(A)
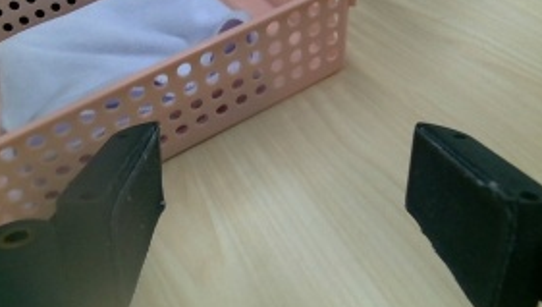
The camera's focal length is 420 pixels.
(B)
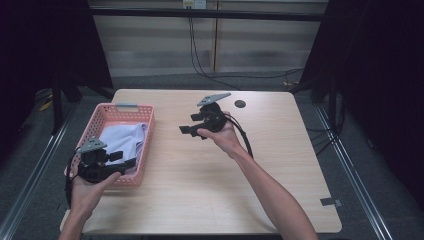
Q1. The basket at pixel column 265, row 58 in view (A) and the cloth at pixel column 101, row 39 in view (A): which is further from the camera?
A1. cloth

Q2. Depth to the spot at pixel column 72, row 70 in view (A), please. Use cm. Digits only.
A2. 30.6

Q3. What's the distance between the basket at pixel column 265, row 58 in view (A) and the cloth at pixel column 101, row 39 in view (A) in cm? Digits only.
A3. 14.1

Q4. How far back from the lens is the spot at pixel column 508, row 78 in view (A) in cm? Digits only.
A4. 30.0

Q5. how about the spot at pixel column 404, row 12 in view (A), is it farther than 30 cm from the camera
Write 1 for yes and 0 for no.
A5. 1

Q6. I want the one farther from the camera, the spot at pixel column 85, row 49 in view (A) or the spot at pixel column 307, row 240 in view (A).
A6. spot at pixel column 85, row 49 in view (A)

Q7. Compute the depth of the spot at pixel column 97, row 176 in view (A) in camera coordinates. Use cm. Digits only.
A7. 7.5

